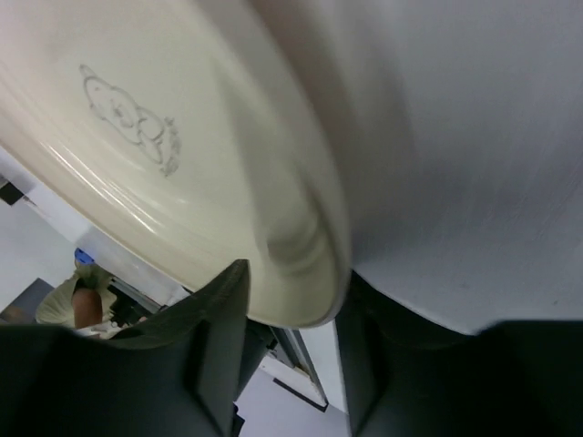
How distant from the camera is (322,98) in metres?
0.087

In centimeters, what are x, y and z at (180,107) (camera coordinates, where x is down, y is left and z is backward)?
(-3.5, 3.4, -11.3)

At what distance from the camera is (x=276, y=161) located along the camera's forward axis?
0.353ft

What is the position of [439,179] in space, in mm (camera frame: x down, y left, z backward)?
(-9, -36, -86)

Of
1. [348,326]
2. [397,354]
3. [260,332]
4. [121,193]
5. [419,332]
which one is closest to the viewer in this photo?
[397,354]

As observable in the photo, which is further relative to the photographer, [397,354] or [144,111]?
[144,111]

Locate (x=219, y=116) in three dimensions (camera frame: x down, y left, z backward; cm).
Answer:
(-3.0, 2.0, -10.6)

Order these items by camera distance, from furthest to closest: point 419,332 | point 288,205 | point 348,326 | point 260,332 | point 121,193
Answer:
point 260,332, point 121,193, point 288,205, point 348,326, point 419,332

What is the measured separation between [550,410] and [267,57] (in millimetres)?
80

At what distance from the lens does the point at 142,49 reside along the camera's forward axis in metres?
0.102

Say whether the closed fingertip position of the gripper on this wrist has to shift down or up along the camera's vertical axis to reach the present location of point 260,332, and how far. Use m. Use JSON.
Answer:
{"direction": "down", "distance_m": 0.070}

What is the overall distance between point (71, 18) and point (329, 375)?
333 millimetres

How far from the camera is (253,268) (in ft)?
0.557

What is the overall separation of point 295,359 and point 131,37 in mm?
320

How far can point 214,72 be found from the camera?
0.093 meters

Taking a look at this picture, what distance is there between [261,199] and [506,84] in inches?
3.27

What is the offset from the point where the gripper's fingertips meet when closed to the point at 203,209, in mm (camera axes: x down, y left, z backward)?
(-24, 38, -14)

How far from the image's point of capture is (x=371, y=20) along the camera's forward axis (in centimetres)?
6.6

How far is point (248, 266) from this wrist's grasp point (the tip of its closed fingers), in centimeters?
1.8

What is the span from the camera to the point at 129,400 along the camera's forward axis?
49 mm

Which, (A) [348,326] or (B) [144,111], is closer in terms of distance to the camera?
(A) [348,326]

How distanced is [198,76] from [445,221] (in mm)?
78

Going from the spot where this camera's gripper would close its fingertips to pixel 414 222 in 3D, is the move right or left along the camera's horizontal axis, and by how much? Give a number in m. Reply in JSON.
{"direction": "right", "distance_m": 0.036}

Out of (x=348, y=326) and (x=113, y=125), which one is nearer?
(x=348, y=326)

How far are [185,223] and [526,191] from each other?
0.146m

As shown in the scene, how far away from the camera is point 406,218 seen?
0.339 feet

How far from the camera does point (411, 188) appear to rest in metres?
0.093
